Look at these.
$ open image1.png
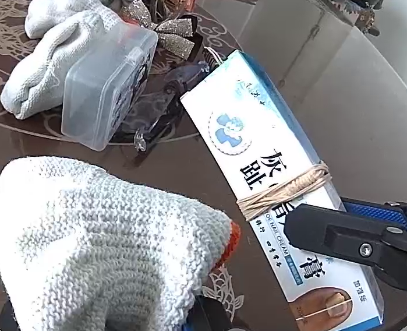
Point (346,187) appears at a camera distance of 347 millimeters.
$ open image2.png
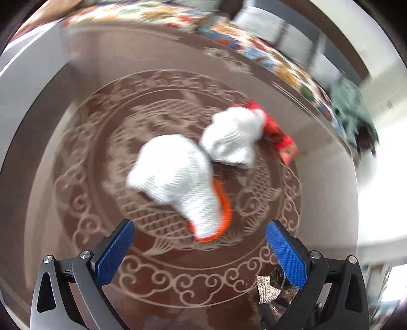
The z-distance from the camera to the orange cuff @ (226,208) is 143 millimeters.
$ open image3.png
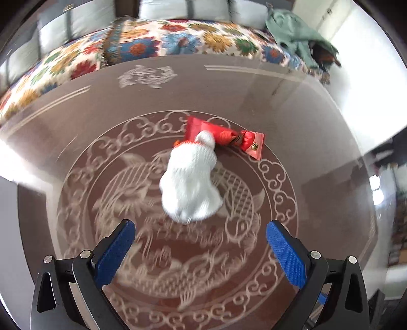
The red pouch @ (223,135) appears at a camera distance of 194 millimeters.
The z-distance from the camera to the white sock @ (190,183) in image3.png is 149 millimeters.
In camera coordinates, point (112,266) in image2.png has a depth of 70 millimeters.
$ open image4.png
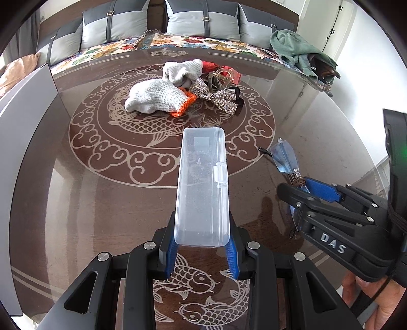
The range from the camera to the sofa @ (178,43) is 605 millimeters.
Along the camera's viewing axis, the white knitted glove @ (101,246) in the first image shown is 85 millimeters out.
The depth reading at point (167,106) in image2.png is 189 millimeters.
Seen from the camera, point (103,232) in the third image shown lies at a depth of 160 millimeters.
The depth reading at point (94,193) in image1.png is 93 millimeters.
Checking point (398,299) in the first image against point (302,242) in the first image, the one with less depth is point (302,242) in the first image.
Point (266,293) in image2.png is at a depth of 157 millimeters.
